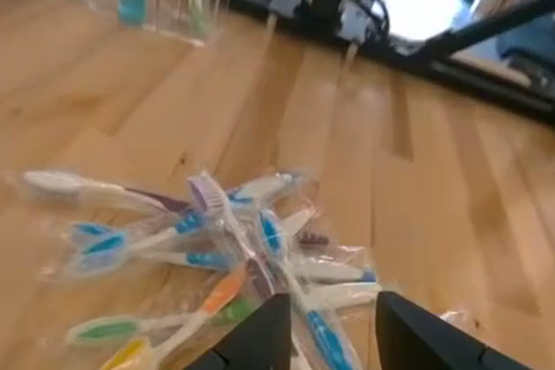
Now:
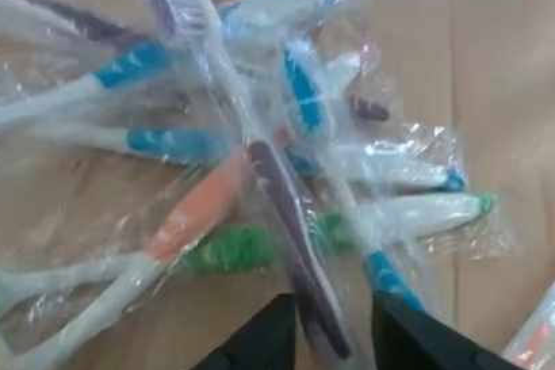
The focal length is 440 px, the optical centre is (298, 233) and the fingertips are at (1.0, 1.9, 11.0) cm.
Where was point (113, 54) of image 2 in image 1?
[181, 217]
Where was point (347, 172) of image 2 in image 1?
[295, 272]
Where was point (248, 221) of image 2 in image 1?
[246, 296]
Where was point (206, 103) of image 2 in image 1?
[223, 241]
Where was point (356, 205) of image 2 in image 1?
[301, 289]
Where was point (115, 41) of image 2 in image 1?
[182, 211]
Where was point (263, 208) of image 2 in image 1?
[255, 289]
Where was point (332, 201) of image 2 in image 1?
[288, 287]
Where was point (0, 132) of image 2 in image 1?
[130, 255]
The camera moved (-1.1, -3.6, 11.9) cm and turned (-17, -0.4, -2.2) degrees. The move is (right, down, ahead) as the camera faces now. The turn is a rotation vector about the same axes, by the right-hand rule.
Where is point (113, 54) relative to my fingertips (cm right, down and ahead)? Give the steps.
In image 1: (181, 217)
Lens distortion: small
Corrected for the turn = (181, 217) rotated by (17, 0.4, 2.2) degrees = (181, 76)
Disparity in x = 181 − 113 = 68 px
Pixels from centre = 181 − 298 = -117 px
Depth = (focal length × move right − pixels from centre × move ahead) ÷ disparity = (440 × (-1.1) − (-117) × 11.9) ÷ 68 = (-484 − (-1392.3)) ÷ 68 = 908.3 ÷ 68 = 13.4 cm
Right of the camera = (x − centre x) × depth ÷ focal length = (113 − 298) × 13.4 ÷ 440 = -5.6 cm
Down from the camera = (y − centre y) × depth ÷ focal length = (54 − 233) × 13.4 ÷ 440 = -5.5 cm
Offset = (right, down, depth) − fingertips = (-5.6, -5.5, 13.4) − (1.0, 1.9, 11.0) = (-6.6, -7.4, 2.4) cm
If I closed now, would that point be between the fingertips? no
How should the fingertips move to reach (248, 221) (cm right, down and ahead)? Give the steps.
In image 1: (246, 296)
Lens distortion: small
Corrected for the turn = (246, 296) rotated by (17, 0.4, 2.2) degrees = (249, 163)
Disparity in y = 163 − 221 = -58 px
Pixels from centre = 163 − 233 = -70 px
Depth = (focal length × move down − pixels from centre × move ahead) ÷ disparity = (440 × (-3.6) − (-70) × 11.9) ÷ (-58) = (-1584 − (-833)) ÷ (-58) = -751 ÷ (-58) = 12.9 cm
Right of the camera = (x − centre x) × depth ÷ focal length = (248 − 298) × 12.9 ÷ 440 = -1.5 cm
Down from the camera = (y − centre y) × depth ÷ focal length = (221 − 233) × 12.9 ÷ 440 = -0.4 cm
Offset = (right, down, depth) − fingertips = (-1.5, -0.4, 12.9) − (1.0, 1.9, 11.0) = (-2.5, -2.3, 1.9) cm
If I closed now, would that point be between the fingertips? no
